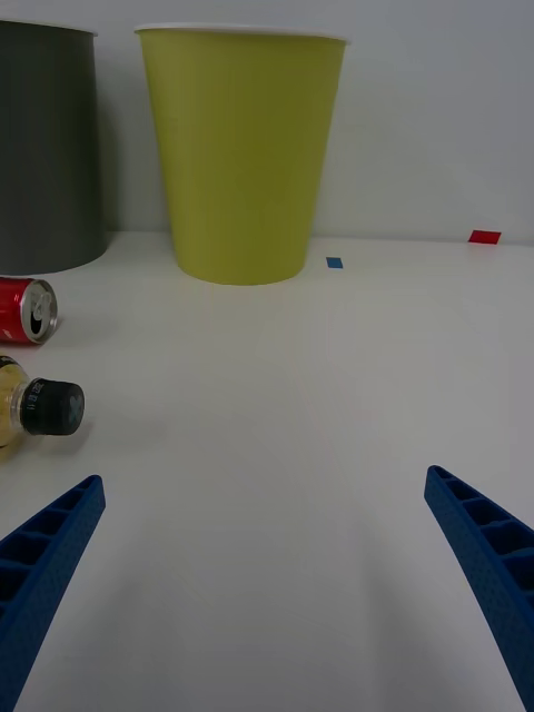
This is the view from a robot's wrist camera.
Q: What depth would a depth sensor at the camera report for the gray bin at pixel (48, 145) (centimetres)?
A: 42.6
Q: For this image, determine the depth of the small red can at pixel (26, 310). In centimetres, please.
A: 33.6
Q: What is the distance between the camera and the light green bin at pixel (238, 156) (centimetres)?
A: 40.0
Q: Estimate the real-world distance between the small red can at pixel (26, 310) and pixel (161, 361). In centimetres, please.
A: 11.1
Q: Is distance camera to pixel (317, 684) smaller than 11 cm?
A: no
